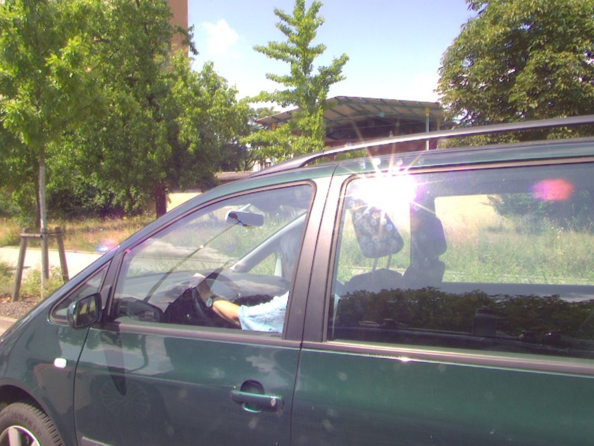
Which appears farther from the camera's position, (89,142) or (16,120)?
(89,142)

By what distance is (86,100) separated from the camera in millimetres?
7793

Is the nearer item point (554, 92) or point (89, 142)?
point (554, 92)

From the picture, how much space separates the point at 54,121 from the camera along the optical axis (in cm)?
749

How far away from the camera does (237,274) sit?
342 cm

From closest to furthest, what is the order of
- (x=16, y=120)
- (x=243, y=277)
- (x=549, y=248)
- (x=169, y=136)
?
(x=549, y=248) < (x=243, y=277) < (x=16, y=120) < (x=169, y=136)

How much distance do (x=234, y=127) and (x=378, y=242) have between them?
56.8 feet

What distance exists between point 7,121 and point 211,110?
9.98 metres

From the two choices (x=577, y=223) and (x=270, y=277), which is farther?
(x=270, y=277)

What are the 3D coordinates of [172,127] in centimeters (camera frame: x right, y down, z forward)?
(-494, -365, 1933)

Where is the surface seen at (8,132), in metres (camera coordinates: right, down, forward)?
(-4.43, -1.33, 7.25)

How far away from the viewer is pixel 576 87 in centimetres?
1265

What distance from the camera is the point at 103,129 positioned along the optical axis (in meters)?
20.7

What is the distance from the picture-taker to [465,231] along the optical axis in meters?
1.53

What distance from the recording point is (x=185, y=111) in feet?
62.6

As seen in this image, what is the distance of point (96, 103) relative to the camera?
7.95m

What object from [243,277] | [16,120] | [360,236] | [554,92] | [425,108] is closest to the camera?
[360,236]

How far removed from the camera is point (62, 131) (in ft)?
25.9

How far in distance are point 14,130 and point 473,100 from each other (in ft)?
41.0

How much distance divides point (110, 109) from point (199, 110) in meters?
8.84

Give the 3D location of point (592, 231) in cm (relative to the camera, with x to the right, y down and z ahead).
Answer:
(83, 2, 147)

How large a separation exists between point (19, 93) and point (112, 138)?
38.6ft

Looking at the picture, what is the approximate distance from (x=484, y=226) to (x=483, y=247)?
0.31ft
